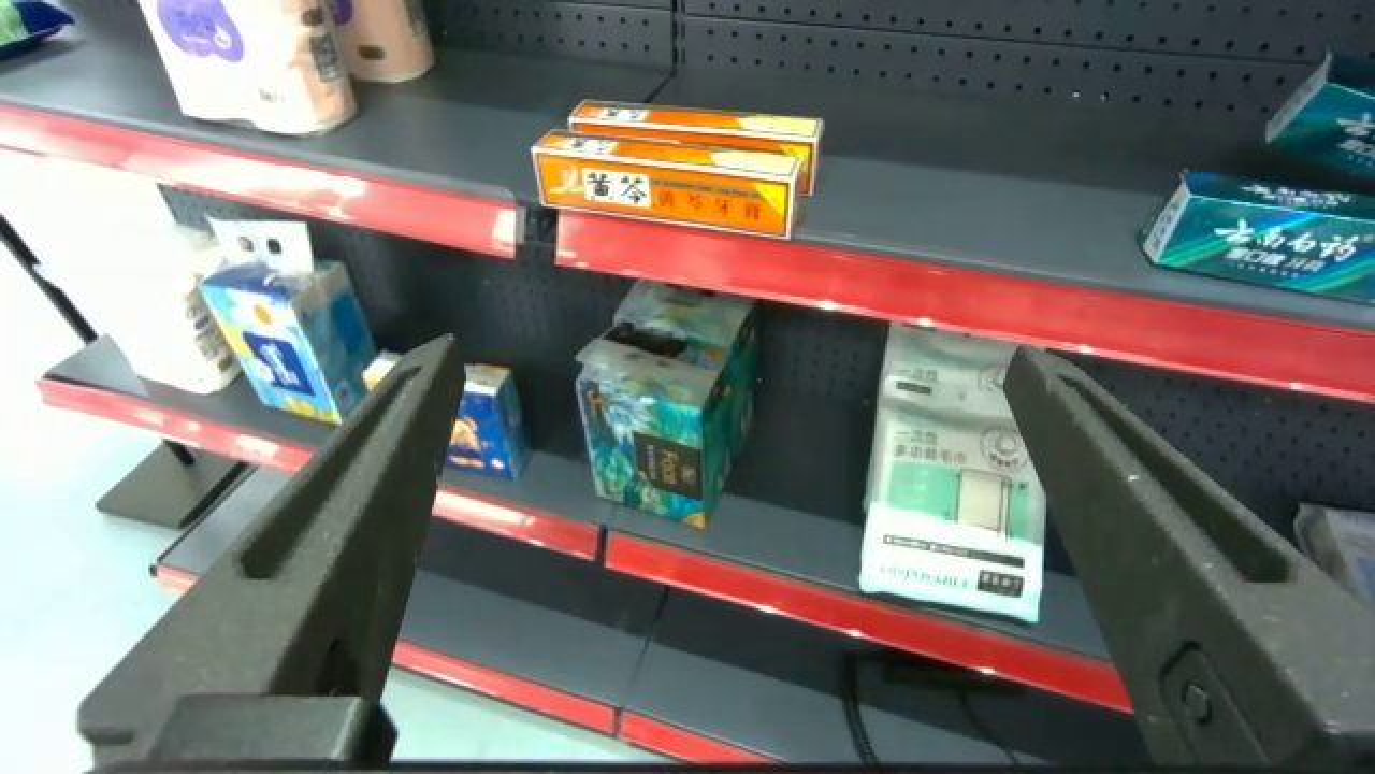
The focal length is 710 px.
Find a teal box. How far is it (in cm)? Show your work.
Position in the image: (1238, 228)
Edges: (1255, 281), (1271, 186)
Span in the image = sqrt((1271 - 1255)^2 + (281 - 186)^2) = 96 px
Real span: about 5.6 cm
Distance = focal length * real span / span in the image = 710 * 5.6 / 96 = 41.4 cm
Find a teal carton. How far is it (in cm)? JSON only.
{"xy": [1320, 127], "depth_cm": 45.7}
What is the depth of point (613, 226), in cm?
49.8
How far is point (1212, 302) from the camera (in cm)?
41.8
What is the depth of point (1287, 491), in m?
0.807
